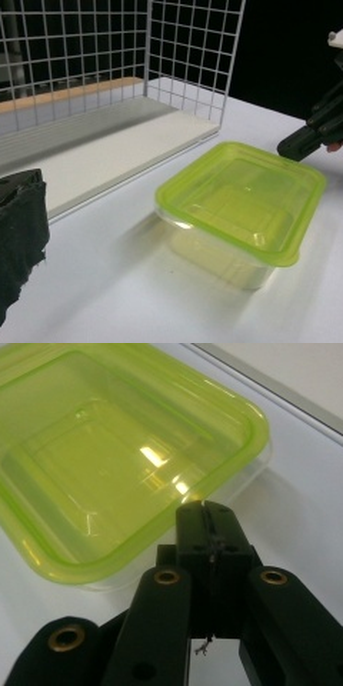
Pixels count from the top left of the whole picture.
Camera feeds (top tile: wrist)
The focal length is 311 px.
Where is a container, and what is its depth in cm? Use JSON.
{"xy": [242, 205], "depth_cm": 29.9}
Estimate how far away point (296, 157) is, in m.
0.315
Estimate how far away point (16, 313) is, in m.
0.197
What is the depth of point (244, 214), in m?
0.288
